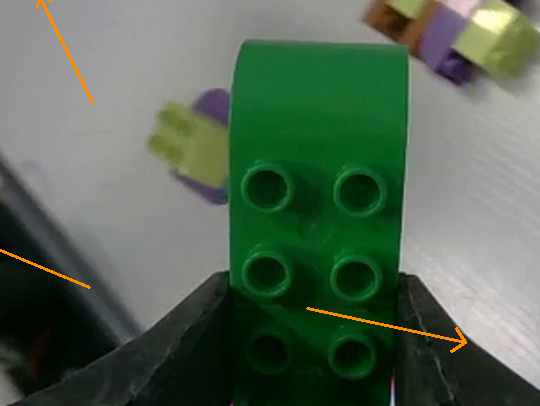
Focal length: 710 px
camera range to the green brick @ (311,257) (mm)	128
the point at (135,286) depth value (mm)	534
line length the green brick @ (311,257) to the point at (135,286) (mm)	422
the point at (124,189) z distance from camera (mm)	552
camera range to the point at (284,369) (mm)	130
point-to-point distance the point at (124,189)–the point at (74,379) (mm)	468
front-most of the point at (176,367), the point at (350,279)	point at (176,367)
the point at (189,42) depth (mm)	524
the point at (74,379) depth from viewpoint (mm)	93
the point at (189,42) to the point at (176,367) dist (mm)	452
